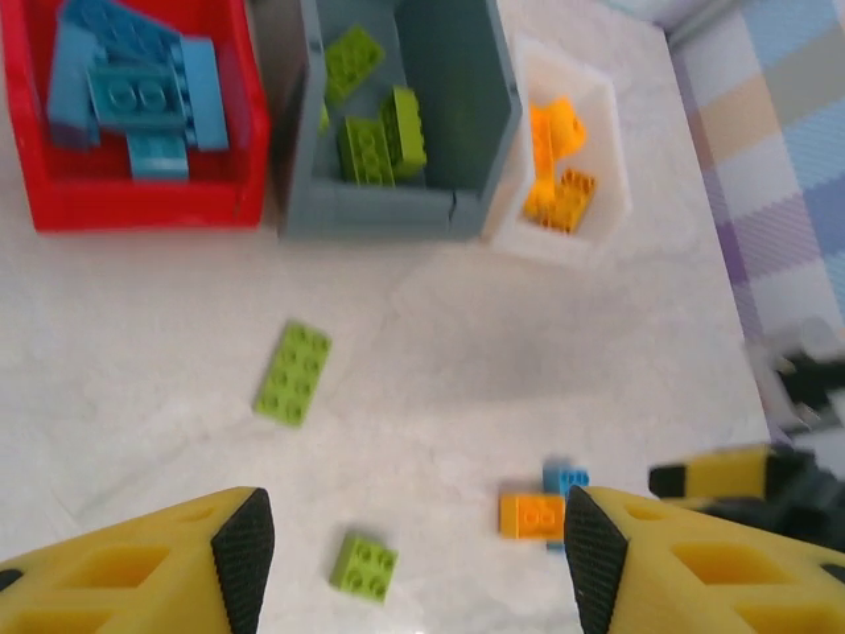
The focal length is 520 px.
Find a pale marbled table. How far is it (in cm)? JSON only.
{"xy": [159, 382], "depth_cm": 30.7}
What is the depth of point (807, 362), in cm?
19.2
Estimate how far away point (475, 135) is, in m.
0.381
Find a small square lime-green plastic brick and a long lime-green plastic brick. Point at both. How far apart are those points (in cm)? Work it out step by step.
Small square lime-green plastic brick: at (365, 565), depth ≈ 32.0 cm
Long lime-green plastic brick: at (295, 371), depth ≈ 33.9 cm
Difference across the image ≈ 12.8 cm
Depth difference = 33.9 - 32.0 = 1.9 cm
Straight-line distance = sqrt(difference across the image^2 + depth difference^2) = sqrt(12.8^2 + 1.9^2) = 12.9 cm
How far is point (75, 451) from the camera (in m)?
0.278
